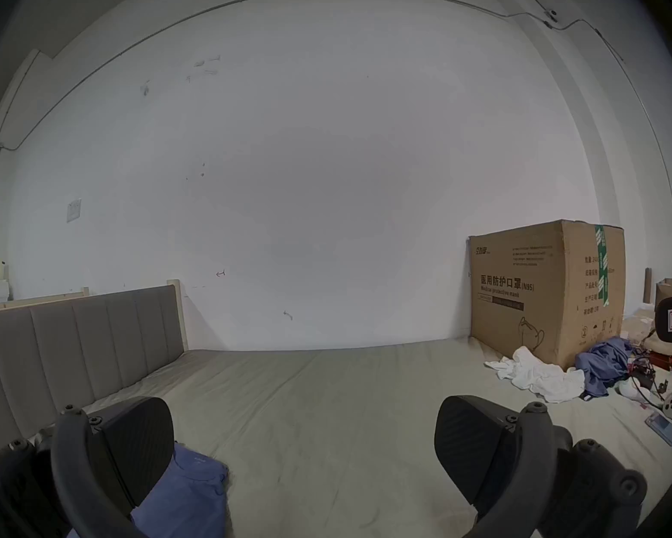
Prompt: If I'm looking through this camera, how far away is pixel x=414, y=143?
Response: 44.0 in

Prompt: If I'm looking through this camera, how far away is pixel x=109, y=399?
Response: 19.1 in

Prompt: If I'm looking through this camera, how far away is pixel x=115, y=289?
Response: 43.8 in

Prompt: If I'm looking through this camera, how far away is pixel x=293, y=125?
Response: 43.9 in

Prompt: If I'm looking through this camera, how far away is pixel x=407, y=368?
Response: 32.6 in

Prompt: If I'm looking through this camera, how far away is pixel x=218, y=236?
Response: 44.3 in

